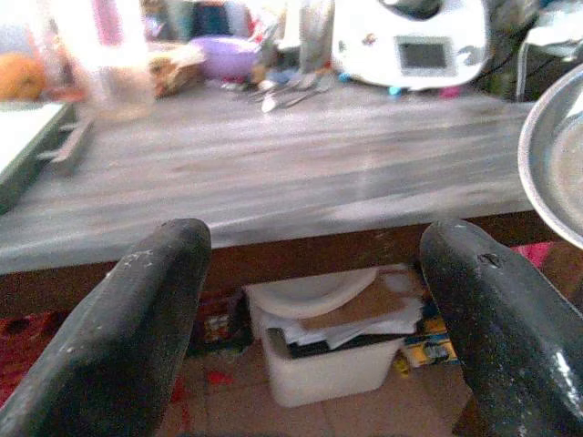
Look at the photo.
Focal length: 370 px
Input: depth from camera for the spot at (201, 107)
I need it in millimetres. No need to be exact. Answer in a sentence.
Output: Along the camera's viewing axis, the spot at (201, 107) is 565 mm out.
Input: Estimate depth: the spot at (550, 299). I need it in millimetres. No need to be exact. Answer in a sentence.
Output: In this image, the depth of the spot at (550, 299) is roughly 62 mm.
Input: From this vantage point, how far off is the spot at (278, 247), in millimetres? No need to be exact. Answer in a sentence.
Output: The spot at (278, 247) lies at roughly 304 mm from the camera.
